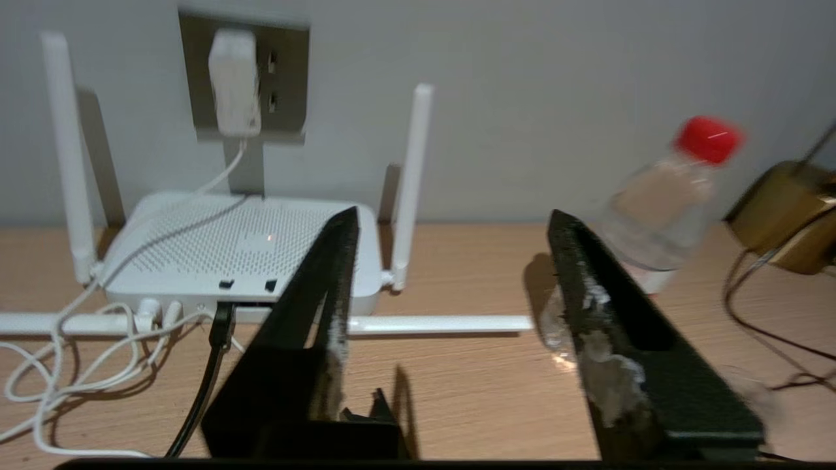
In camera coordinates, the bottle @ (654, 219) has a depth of 0.271 meters.
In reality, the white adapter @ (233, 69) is 0.026 meters wide.
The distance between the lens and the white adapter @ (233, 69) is 0.250 meters.
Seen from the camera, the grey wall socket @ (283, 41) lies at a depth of 0.285 meters.
